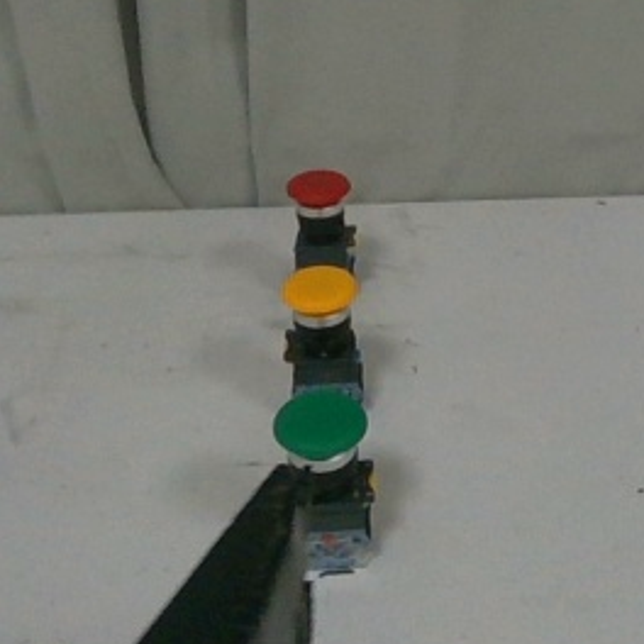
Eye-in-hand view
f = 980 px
The real-world width of the green button seen at column 323, row 423 is close to 1.5 inches.
In the comparison between the green button seen at column 323, row 423 and the red-capped button seen at column 318, row 186, the closer to the camera is the green button.
